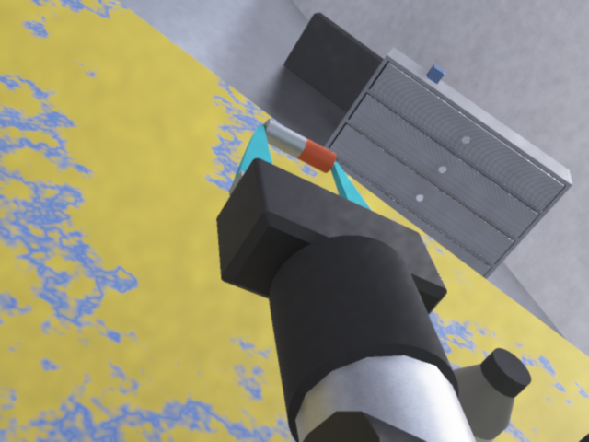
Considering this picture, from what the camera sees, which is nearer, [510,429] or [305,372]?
[305,372]

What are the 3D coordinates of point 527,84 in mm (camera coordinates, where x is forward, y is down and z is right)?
(3455, -650, 1109)

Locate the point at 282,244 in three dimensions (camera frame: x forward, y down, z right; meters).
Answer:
(0.322, 0.010, -0.005)

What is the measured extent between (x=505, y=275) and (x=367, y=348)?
3189mm

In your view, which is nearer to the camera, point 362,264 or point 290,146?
point 362,264

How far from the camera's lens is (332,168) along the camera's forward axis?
18.42 inches

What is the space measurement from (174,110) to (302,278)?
1.551 feet

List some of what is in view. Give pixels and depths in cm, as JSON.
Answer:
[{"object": "battery", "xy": [299, 146], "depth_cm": 45.7}]

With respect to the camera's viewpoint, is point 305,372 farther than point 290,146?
No

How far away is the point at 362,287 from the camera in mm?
289

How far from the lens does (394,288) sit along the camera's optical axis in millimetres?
294

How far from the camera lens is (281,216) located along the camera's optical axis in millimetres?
319

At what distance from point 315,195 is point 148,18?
126.82 inches

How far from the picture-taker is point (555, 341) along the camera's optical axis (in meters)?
0.81

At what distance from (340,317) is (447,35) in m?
3.84

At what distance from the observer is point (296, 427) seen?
0.28 meters

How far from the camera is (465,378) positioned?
47.2cm

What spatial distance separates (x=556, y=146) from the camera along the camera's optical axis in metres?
3.29
